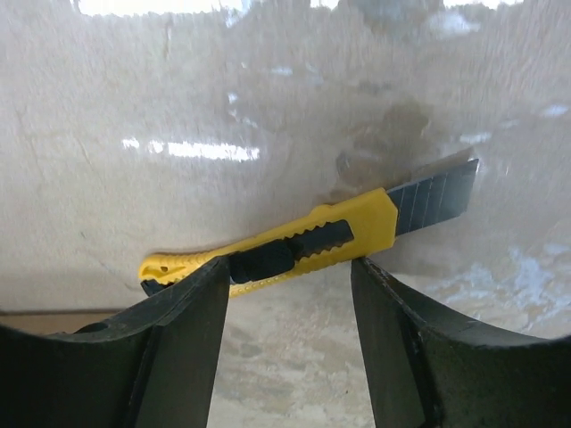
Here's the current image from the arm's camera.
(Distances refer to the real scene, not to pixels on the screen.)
What distance is there between the spot at (393,219) and the spot at (187,335)? Reply in plain English.
Answer: Straight-line distance, the spot at (393,219) to the spot at (187,335): 8.1 centimetres.
How far does the spot at (393,219) lie from the point of view of this shot? Answer in a sentence.
Answer: From the lens, the spot at (393,219) is about 13.0 centimetres away.
For the spot at (241,185) and the spot at (194,37), whose distance to the camera is larger? Answer in a sentence.
Answer: In terms of distance to the camera, between the spot at (241,185) and the spot at (194,37) the larger belongs to the spot at (241,185).
Of the spot at (187,335) and the spot at (525,208), which lies nearer to the camera? Answer in a sentence.
Answer: Weighing the spot at (187,335) against the spot at (525,208) for camera distance, the nearer is the spot at (187,335).
Is the spot at (52,174) less than 40 centimetres away from where the picture was taken? Reply YES or NO.
Answer: YES.
need distance the spot at (52,174) to the spot at (194,37)
Answer in a sentence.
Answer: The spot at (52,174) and the spot at (194,37) sit about 10.0 centimetres from each other.
How far is the spot at (302,252) from me, looking through this camera? Answer in a sentence.
Answer: By my estimate, the spot at (302,252) is 14.4 centimetres from the camera.
